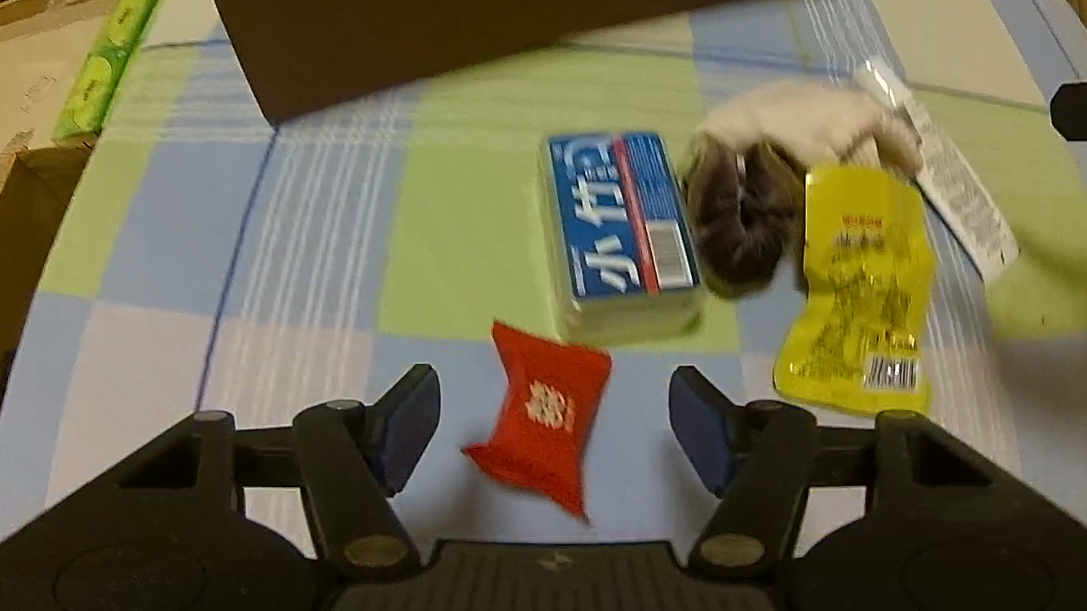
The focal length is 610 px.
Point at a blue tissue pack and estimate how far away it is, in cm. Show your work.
Location: (625, 222)
Edge pixels: (606, 133), (634, 339)
Size in the image = √((634 − 606)² + (339 − 133)²) = 208 px
True size ≈ 8.5 cm
Depth = focal length × true size ÷ size in the image = 610 × 8.5 ÷ 208 = 24.9 cm
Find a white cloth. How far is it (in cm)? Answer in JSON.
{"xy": [800, 120], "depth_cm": 24.4}
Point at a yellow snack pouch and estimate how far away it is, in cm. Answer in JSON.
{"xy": [857, 292], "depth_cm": 23.3}
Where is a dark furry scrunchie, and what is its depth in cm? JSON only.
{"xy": [735, 218], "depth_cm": 23.3}
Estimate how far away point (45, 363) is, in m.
0.206
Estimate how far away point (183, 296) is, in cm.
23.3
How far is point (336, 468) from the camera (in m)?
0.078
